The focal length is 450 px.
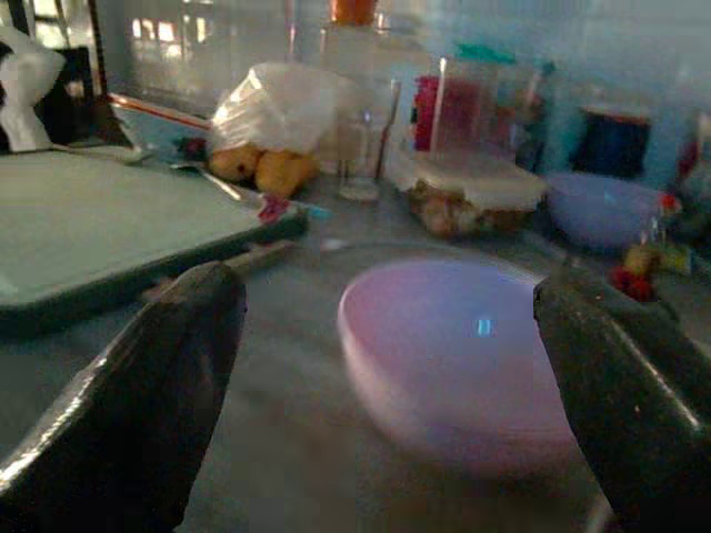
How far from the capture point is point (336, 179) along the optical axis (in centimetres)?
61.0

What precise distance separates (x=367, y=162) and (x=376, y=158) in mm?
13

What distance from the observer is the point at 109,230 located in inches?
15.89

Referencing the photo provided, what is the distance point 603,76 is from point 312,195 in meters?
0.40

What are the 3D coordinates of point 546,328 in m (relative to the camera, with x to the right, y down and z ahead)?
(0.040, 0.014, 0.094)

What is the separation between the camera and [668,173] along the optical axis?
21.88 inches

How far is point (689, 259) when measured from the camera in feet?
1.57

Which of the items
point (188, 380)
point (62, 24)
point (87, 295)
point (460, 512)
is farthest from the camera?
point (62, 24)

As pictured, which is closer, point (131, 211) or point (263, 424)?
point (263, 424)

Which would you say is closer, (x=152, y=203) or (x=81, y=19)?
(x=152, y=203)

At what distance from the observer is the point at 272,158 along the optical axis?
1.749 feet

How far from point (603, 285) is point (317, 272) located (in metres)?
0.31

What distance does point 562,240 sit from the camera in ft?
1.69

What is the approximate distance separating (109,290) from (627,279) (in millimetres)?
441

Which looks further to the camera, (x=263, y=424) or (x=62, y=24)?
(x=62, y=24)

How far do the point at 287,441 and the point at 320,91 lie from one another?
1.435ft

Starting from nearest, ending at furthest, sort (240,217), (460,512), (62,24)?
(460,512) < (240,217) < (62,24)

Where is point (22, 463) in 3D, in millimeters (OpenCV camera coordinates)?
(-39, 24, 52)

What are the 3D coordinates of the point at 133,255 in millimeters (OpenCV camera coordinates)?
(-176, -4, 356)

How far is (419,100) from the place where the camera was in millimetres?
607

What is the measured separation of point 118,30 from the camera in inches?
40.86

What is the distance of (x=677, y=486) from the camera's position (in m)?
0.06

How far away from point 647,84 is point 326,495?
60.4cm
